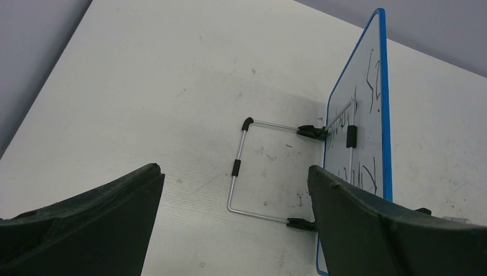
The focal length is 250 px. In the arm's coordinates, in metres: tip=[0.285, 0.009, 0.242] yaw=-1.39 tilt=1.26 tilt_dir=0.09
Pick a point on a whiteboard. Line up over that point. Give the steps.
Whiteboard: pixel (360, 85)
Spot straight below the gripper: (194, 208)
Gap right in the picture ≈ 0.167 m
Gap up in the picture ≈ 0.128 m
Picture right, in the arm's axes = (cos(yaw), sin(yaw)) = (cos(-1.39), sin(-1.39)) = (0.180, -0.984)
Picture up, in the arm's axes = (-sin(yaw), cos(yaw)) = (0.984, 0.180)
Move = gap right · picture right + gap up · picture up = 0.167 · (0.180, -0.984) + 0.128 · (0.984, 0.180) = (0.156, -0.141) m
Target = tip + move = (0.285, 0.009) + (0.156, -0.141) = (0.441, -0.132) m
Distance to move = √(0.156² + (-0.141)²) = 0.210 m
Lined up before moving (within 0.02 m)? 0.210 ≥ 0.02, so no
